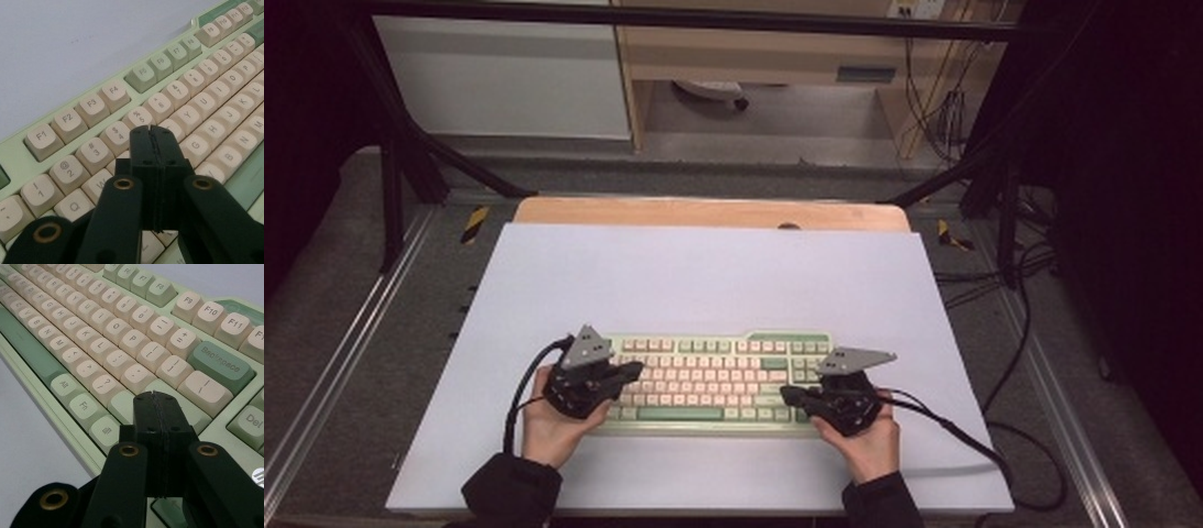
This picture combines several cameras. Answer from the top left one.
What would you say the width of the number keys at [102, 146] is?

~1.7 cm.

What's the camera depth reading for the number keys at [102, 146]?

~14.5 cm.

